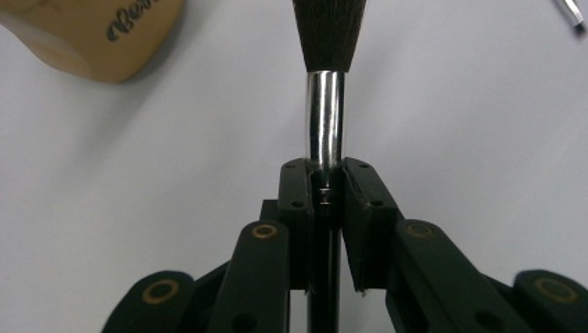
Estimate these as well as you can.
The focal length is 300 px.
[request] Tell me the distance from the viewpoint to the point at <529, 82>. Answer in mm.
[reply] 147 mm
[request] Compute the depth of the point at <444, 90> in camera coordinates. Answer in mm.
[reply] 150 mm
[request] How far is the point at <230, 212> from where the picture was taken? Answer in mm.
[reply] 155 mm
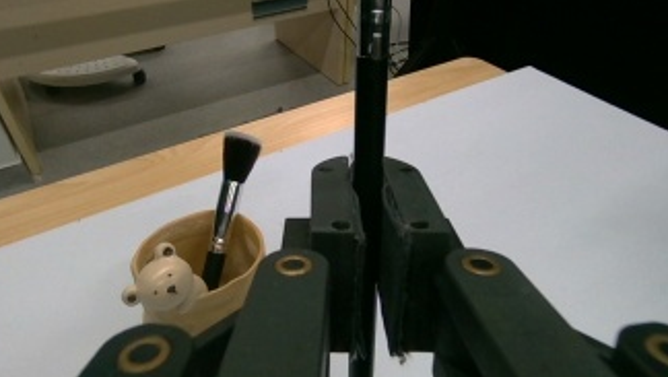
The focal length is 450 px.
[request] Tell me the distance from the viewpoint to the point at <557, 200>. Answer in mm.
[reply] 425 mm
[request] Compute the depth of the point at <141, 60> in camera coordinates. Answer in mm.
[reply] 1991 mm
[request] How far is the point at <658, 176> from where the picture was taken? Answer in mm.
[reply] 457 mm
